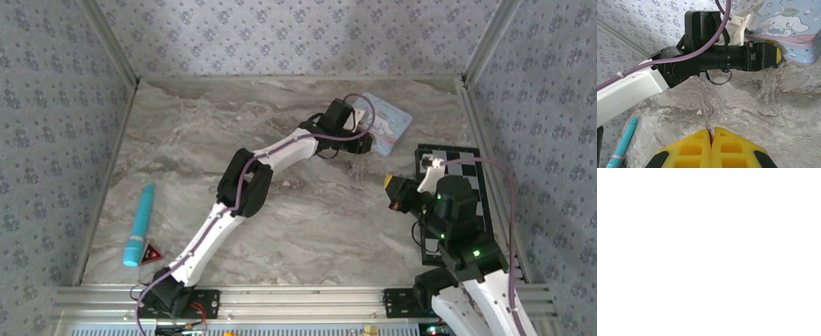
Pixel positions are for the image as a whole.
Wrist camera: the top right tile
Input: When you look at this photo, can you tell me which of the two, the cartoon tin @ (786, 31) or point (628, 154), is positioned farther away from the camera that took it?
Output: Probably point (628, 154).
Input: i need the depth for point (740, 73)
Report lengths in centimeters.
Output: 40.8 centimeters or so.
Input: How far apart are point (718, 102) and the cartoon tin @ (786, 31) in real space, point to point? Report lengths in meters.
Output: They're about 0.246 meters apart.
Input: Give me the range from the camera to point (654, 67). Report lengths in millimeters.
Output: 240 millimeters, roughly.
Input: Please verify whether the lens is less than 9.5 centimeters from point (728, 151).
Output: yes
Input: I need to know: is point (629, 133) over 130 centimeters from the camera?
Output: no
